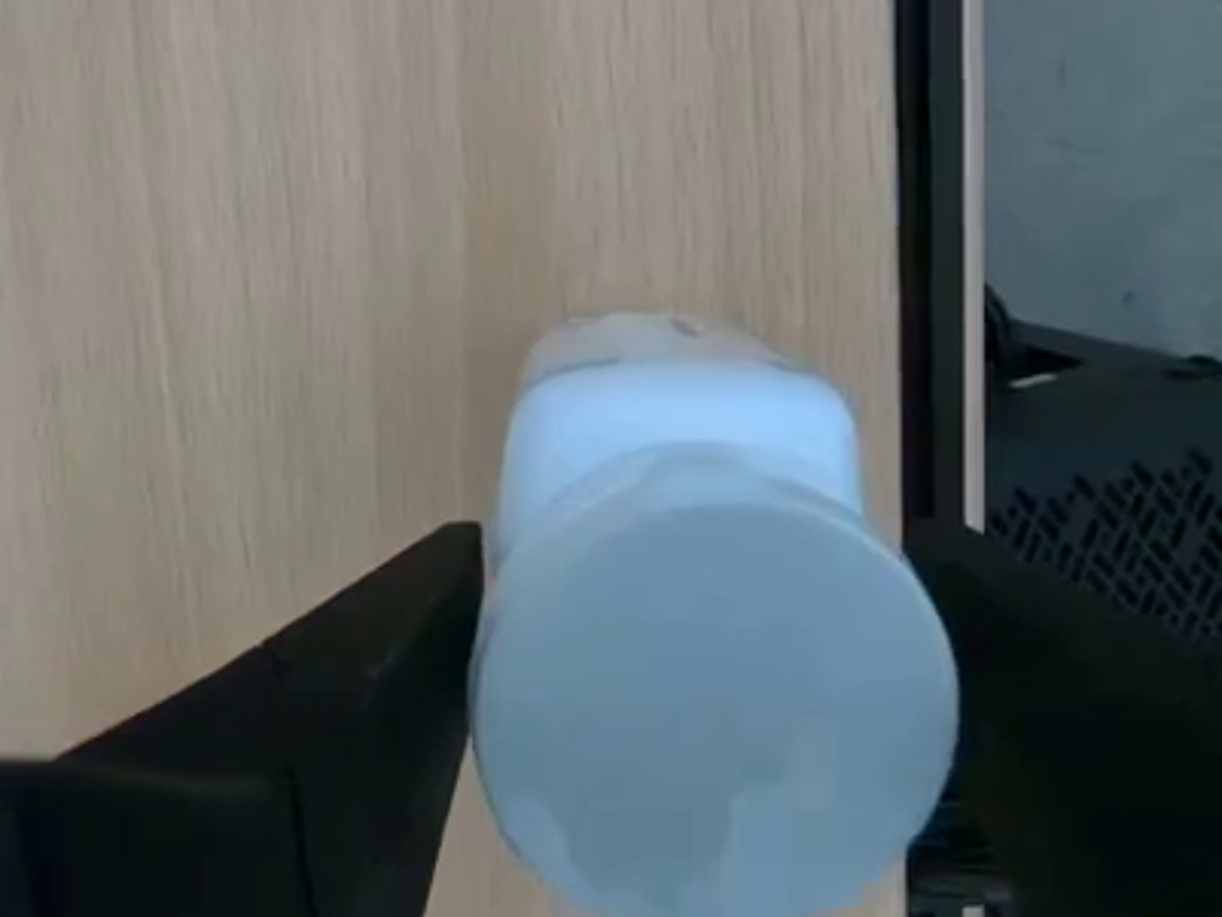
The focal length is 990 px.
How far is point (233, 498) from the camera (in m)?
0.157
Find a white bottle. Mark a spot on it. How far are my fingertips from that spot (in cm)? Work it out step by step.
Where the fingertips would meet: at (695, 557), depth ≈ 10.9 cm
White bottle: at (720, 690), depth ≈ 7.7 cm
Forward = object depth - fingertip depth = 7.7 - 10.9 = -3.2 cm
Right of the fingertips ≈ -0.1 cm
Down from the fingertips ≈ 0.5 cm
Distance = √(forward² + right² + down²) = √((-3.2)² + (-0.1)² + 0.5²) = 3.2 cm
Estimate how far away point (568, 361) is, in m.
0.109
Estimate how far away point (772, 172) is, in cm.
15.1
